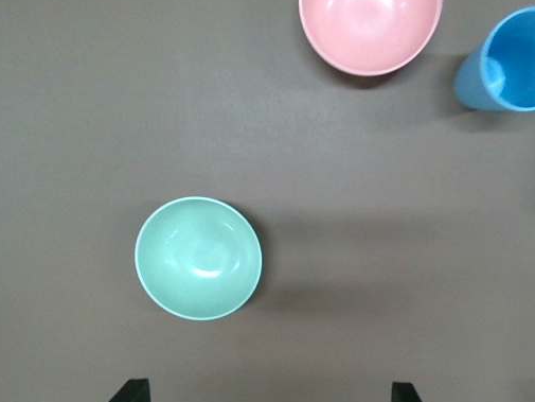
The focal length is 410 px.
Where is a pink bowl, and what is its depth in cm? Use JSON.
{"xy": [368, 30], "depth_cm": 42.3}
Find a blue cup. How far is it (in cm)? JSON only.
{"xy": [525, 65], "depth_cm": 39.9}
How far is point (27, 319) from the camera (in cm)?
50.3
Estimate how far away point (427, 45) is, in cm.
43.8
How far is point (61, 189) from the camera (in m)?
0.472
